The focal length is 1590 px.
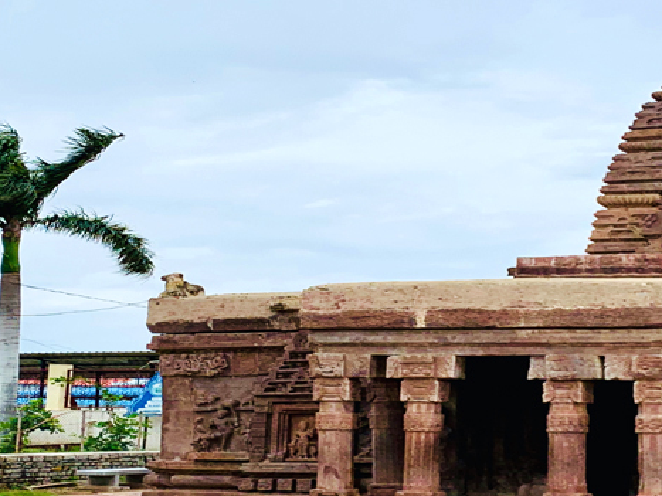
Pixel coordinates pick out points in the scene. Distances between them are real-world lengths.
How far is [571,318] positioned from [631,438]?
2764 mm

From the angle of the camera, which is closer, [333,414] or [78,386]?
[333,414]

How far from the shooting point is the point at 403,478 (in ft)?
47.8

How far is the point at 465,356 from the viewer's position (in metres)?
13.8

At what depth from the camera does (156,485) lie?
17.9 metres

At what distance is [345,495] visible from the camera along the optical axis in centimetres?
1408

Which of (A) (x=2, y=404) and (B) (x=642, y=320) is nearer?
(B) (x=642, y=320)

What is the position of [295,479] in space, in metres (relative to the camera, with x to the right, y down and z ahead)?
(-0.36, 2.40, 16.48)

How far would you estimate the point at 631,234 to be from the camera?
23.3 meters

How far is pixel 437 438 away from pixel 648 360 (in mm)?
2055

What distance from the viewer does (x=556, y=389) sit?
13390 mm

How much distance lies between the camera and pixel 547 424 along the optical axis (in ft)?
43.6

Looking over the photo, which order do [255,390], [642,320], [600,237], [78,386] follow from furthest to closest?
[78,386] > [600,237] > [255,390] > [642,320]

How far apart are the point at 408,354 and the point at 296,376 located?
3.02 metres

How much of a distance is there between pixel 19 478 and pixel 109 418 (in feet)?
25.0

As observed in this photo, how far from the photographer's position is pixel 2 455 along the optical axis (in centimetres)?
2649

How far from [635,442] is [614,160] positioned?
939 cm

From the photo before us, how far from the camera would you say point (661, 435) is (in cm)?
1315

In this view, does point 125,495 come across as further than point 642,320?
Yes

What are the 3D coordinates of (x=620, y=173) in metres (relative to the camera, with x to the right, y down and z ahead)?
(4.37, -1.13, 23.82)

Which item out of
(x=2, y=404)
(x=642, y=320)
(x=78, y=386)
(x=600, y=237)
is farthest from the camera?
(x=78, y=386)

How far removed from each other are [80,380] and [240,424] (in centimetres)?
3269

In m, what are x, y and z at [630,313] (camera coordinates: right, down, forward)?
(2.48, 0.55, 13.03)
